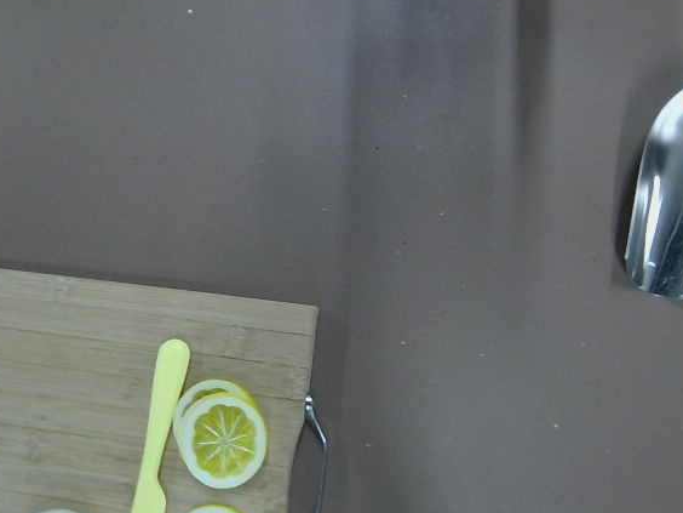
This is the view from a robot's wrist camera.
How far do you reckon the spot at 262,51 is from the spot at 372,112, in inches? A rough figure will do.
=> Approx. 4 inches
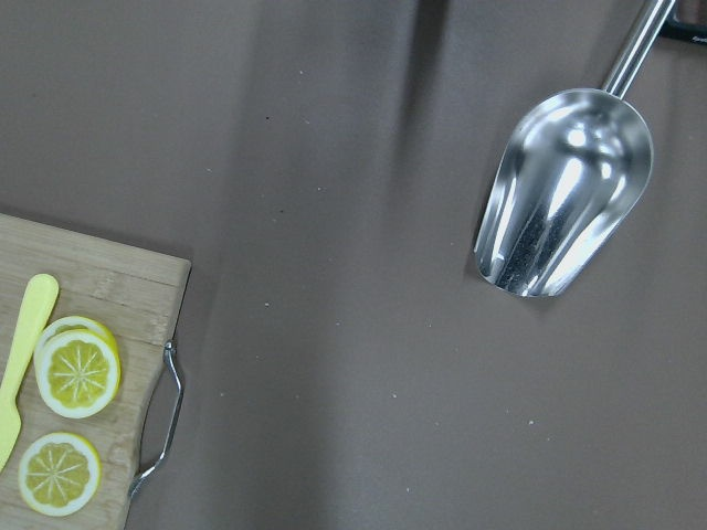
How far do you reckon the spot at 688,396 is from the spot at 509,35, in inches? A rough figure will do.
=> Approx. 12 inches
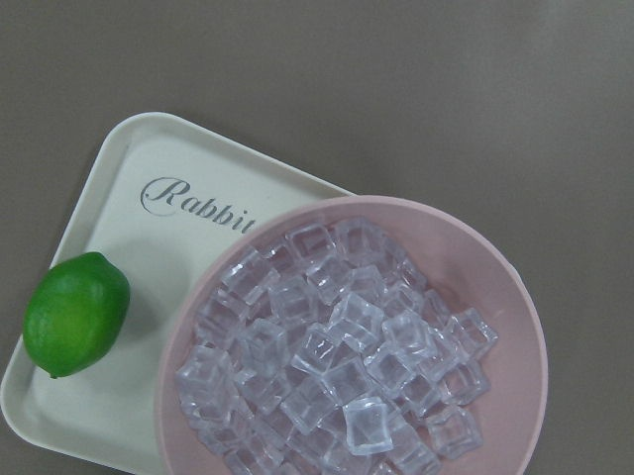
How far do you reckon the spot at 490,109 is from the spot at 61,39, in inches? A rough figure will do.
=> Approx. 11 inches
